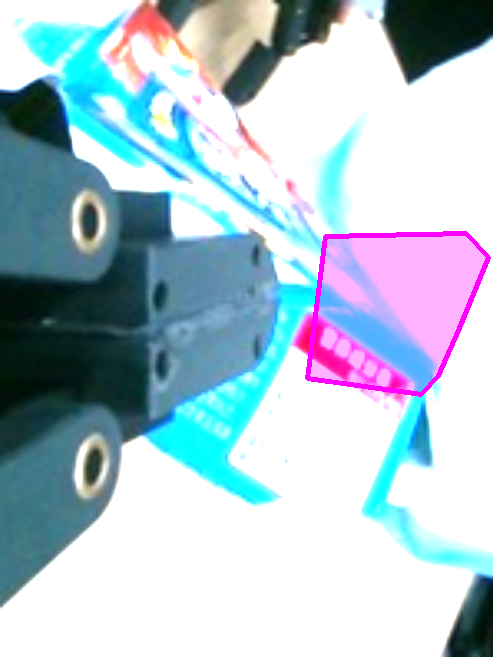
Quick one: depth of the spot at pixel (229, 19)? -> 46.7 centimeters
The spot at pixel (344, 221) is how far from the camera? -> 31.2 centimeters
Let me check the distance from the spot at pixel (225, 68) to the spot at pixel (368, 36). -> 16.9 centimeters
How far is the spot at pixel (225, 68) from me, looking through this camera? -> 46.4 centimeters
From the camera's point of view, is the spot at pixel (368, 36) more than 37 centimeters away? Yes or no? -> yes
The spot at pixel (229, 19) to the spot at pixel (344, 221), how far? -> 22.4 centimeters
